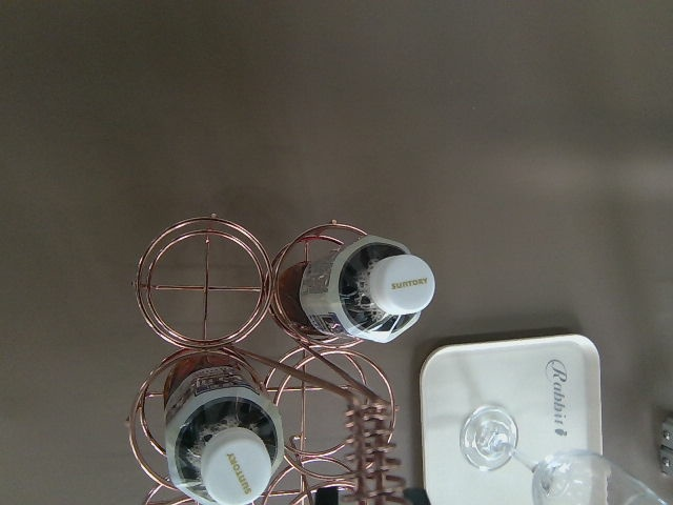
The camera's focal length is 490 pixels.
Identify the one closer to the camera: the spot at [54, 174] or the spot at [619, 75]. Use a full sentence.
The spot at [54, 174] and the spot at [619, 75] differ in depth, and the closer of them is the spot at [54, 174].

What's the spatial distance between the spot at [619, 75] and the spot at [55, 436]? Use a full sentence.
A string stretched from the spot at [619, 75] to the spot at [55, 436] would measure 0.71 m.

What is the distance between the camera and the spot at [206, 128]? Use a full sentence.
In this image, the depth of the spot at [206, 128] is roughly 0.46 m.

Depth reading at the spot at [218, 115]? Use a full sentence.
The range from the camera to the spot at [218, 115] is 0.46 m.

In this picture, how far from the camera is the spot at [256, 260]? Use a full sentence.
The z-distance from the camera to the spot at [256, 260] is 0.47 m.

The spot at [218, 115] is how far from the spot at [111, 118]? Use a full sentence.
The direct distance between the spot at [111, 118] and the spot at [218, 115] works out to 0.09 m.

